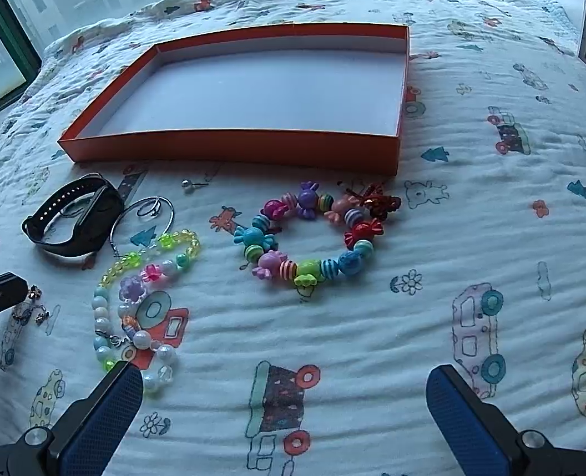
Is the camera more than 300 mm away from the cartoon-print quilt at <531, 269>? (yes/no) no
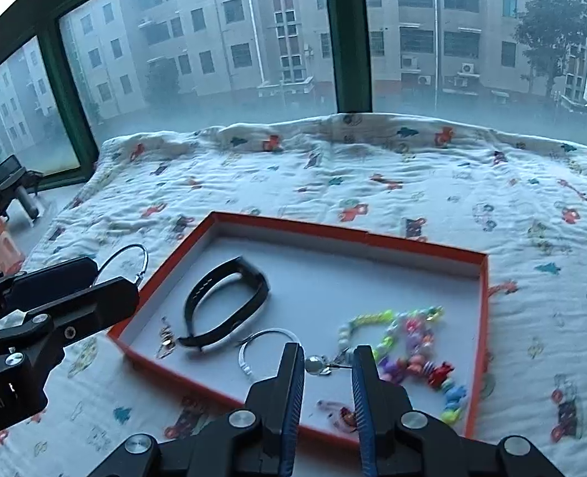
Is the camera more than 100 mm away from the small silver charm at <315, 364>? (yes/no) yes
